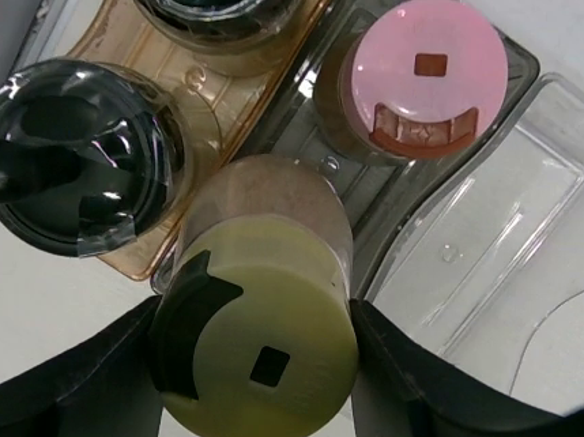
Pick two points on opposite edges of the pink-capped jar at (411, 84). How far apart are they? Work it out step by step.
Physical size ~ 4.5 cm
Edges: (392, 9), (431, 158)
Apparent size = sqrt((431 - 392)**2 + (158 - 9)**2) = 154 px
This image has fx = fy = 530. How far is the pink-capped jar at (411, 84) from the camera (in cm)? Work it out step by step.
Distance = focal length * physical size / apparent size = 530 * 4.5 / 154 = 15.5 cm
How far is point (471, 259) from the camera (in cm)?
27.8
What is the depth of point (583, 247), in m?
0.275
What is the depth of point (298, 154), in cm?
26.9
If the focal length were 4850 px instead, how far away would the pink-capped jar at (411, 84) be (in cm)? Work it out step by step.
Distance = focal length * physical size / apparent size = 4850 * 4.5 / 154 = 141.7 cm
